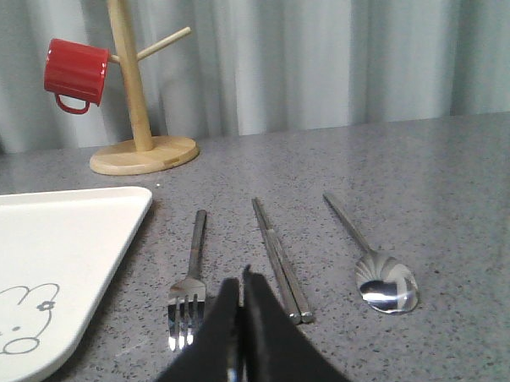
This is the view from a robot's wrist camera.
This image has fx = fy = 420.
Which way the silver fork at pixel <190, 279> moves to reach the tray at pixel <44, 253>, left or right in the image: left.
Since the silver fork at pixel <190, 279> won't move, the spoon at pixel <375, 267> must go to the left in the image to meet it.
